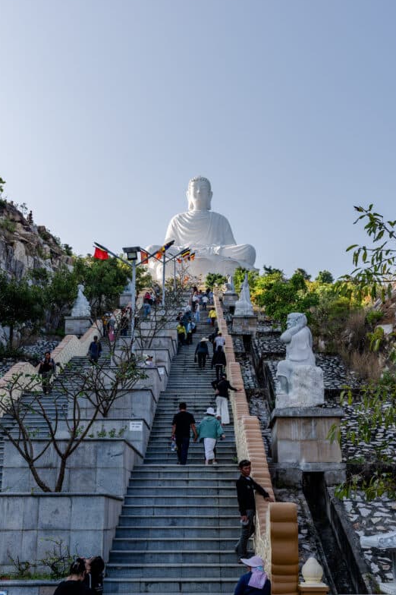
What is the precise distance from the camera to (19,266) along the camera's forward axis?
110 ft

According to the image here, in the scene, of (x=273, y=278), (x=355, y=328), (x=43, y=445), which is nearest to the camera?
(x=43, y=445)

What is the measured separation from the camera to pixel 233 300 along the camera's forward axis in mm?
35861

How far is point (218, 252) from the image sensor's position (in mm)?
47646

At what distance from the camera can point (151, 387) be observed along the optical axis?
15.8m

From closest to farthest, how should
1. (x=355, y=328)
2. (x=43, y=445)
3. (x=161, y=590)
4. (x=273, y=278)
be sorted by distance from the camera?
(x=161, y=590)
(x=43, y=445)
(x=355, y=328)
(x=273, y=278)

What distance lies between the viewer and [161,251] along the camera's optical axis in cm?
2890

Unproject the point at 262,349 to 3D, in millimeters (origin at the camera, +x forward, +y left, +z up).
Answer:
(25123, -2571, -2064)

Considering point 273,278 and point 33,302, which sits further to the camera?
point 273,278

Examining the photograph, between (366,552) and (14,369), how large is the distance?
11.8 meters

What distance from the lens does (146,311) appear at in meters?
29.2

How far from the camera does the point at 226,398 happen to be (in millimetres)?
15197

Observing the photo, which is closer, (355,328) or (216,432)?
(216,432)

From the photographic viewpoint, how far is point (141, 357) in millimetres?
17815

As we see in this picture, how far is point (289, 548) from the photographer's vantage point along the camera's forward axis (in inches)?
272

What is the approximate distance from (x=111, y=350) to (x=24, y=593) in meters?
10.3

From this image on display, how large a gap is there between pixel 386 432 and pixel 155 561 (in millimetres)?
7351

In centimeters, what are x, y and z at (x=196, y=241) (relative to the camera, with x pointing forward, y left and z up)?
(4981, 9, 432)

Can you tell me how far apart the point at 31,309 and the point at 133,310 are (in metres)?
7.36

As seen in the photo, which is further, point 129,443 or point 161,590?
point 129,443

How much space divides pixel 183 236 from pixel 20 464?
40.6m

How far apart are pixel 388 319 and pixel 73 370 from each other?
12668 mm

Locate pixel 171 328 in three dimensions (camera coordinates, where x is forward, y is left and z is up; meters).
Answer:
(23.92, 0.98, -1.16)
